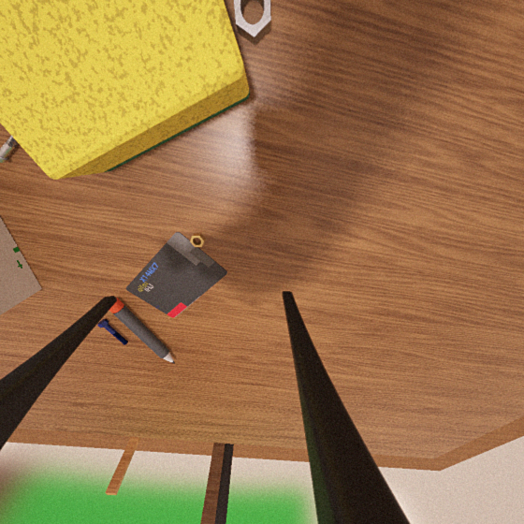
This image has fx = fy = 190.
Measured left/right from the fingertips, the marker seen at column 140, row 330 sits 3.6 in to the left.
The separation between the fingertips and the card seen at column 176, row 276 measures 3.2 in.
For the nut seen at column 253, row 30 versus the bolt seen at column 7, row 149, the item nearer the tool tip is the nut.
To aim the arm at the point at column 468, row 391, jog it 13.2 in to the right and 9.3 in down.
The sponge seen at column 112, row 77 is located 3.8 in from the end effector's fingertips.
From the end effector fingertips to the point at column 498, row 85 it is 7.9 in.
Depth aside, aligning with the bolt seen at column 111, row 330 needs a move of 4.9 in to the left and 3.9 in down.
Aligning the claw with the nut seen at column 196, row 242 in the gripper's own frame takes 0.7 in to the left and 0.1 in up.
